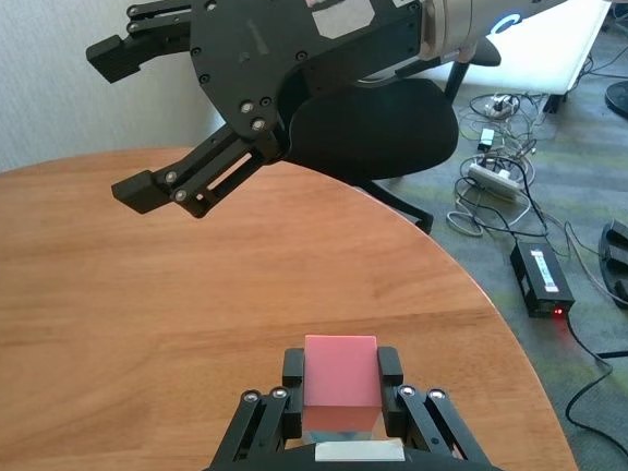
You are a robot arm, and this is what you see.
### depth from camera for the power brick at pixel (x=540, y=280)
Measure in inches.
46.9 inches

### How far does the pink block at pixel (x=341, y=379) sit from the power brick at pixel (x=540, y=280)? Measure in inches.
47.4 inches

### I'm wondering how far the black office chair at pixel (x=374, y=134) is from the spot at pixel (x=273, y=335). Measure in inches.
34.0 inches

